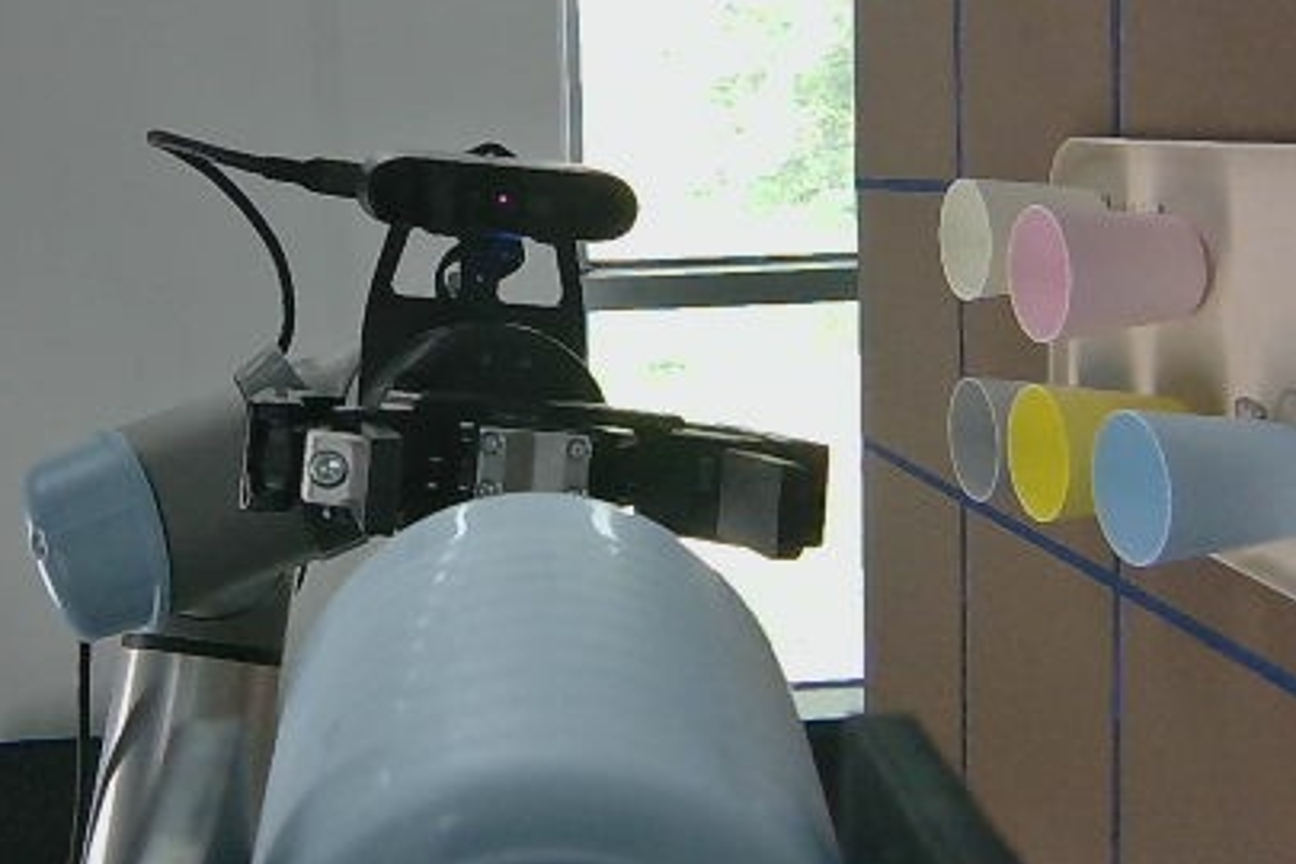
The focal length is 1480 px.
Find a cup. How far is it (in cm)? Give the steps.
Location: (1185, 484)
Opposite edges: (1208, 417), (1208, 552)
Size in pixels = 552 - 417 = 135 px
True size ≈ 6.4 cm
Distance from the camera = focal length * true size / size in pixels = 1480 * 6.4 / 135 = 70.2 cm
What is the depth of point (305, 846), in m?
0.130
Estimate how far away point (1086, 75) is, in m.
0.924
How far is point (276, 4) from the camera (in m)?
2.334
